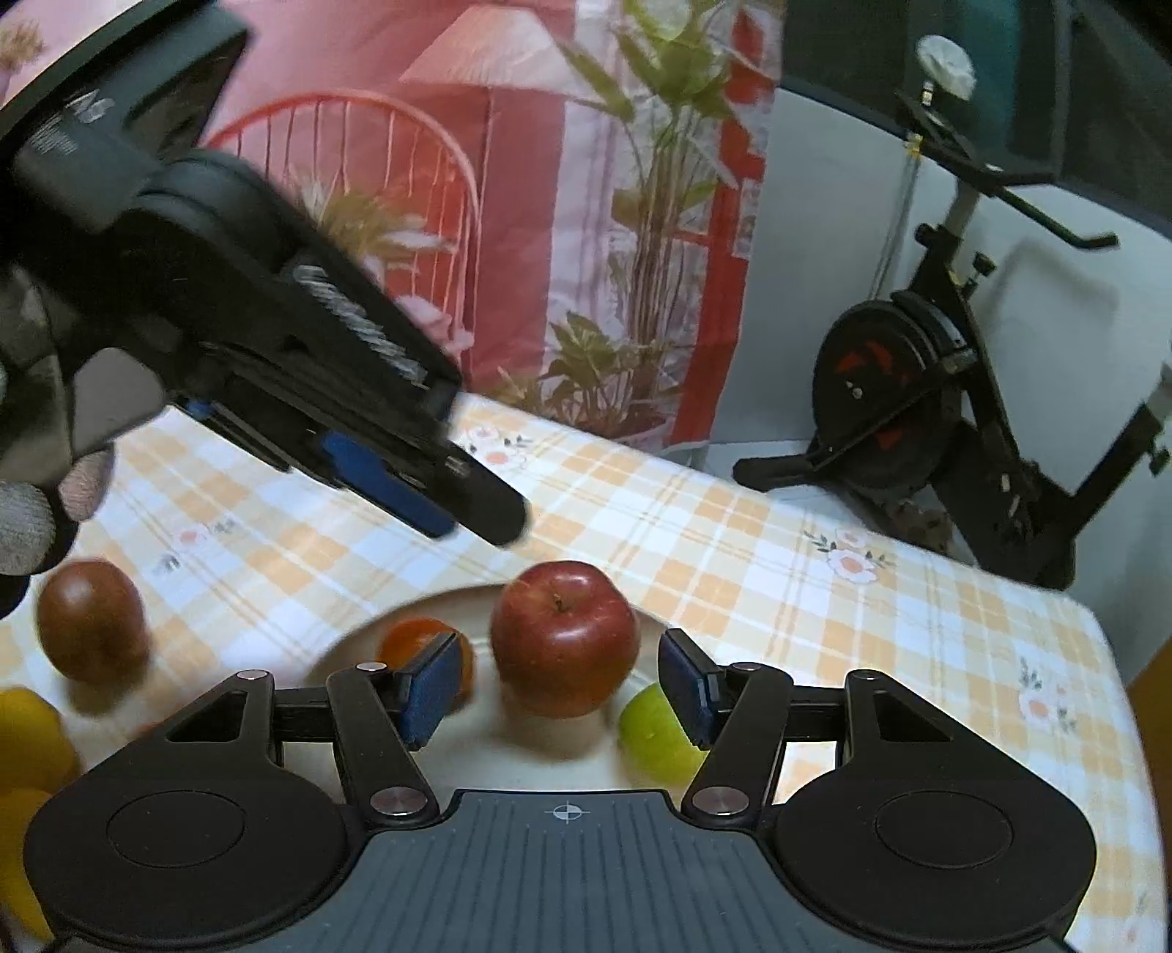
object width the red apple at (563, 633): 5.7 cm
